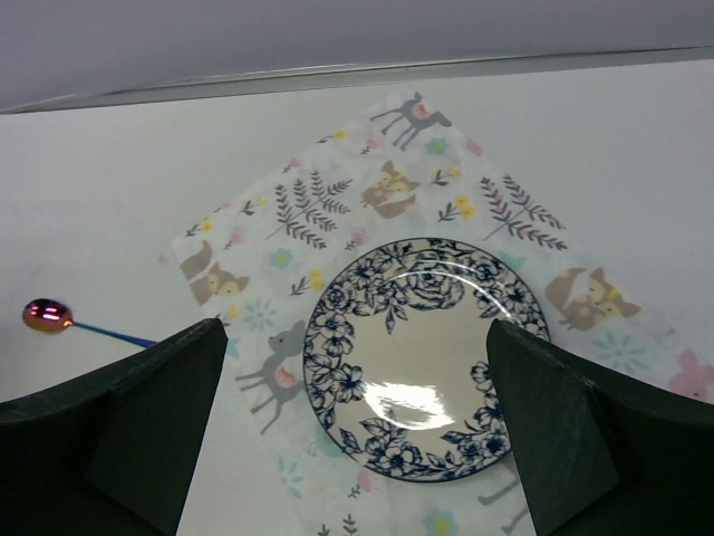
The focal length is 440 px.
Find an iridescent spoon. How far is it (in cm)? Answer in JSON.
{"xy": [46, 315], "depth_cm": 50.7}
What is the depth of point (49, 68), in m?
0.690
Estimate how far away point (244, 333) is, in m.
0.456
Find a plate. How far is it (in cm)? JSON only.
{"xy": [399, 388], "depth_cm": 38.8}
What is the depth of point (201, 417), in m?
0.128
